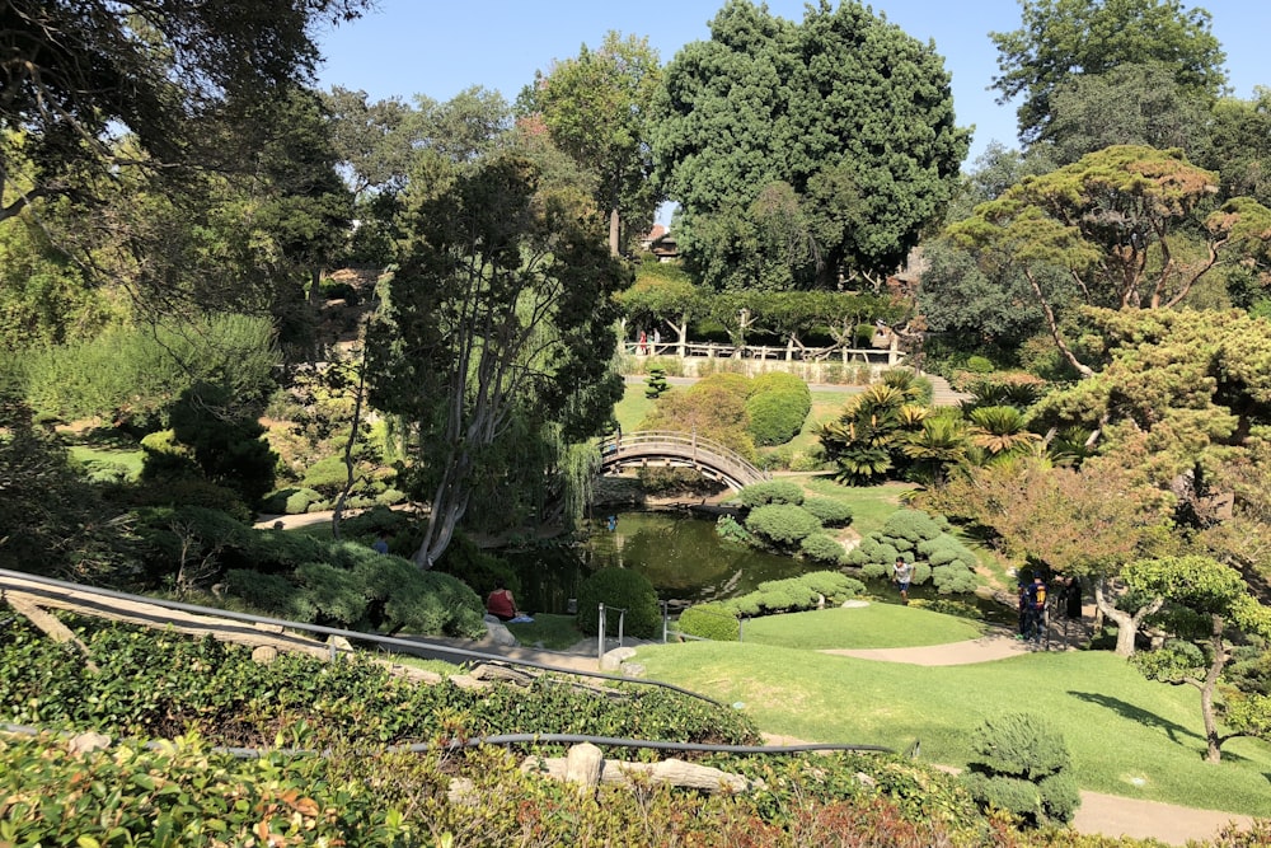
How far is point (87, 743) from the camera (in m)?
4.32
